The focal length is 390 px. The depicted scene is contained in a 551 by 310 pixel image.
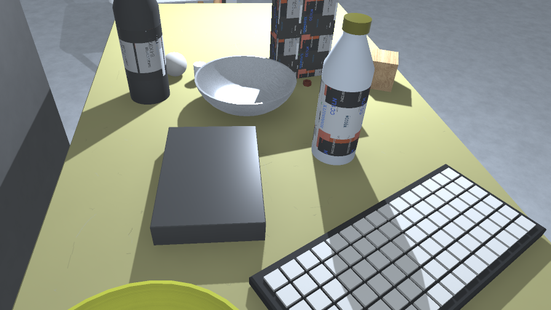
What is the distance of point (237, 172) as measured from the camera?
0.449 metres

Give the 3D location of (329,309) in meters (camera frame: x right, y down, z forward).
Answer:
(0.047, 0.132, 0.338)

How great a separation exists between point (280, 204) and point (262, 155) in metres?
0.089

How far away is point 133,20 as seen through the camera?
1.700ft

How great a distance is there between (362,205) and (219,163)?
17.4 cm

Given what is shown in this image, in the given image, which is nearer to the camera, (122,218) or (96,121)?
(122,218)

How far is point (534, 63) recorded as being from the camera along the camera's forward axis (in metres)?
2.322

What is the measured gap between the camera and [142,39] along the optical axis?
53.6 cm

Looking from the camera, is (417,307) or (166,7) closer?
(417,307)

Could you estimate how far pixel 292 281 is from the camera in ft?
1.181

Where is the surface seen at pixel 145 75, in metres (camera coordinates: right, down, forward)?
(-0.188, -0.114, 0.570)

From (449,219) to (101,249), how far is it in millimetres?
365

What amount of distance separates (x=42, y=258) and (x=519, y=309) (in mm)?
454

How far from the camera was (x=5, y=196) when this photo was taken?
772mm

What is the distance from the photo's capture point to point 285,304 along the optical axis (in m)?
0.338

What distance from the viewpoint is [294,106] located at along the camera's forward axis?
619 mm

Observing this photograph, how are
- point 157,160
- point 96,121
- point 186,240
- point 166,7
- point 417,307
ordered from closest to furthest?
1. point 417,307
2. point 186,240
3. point 157,160
4. point 96,121
5. point 166,7
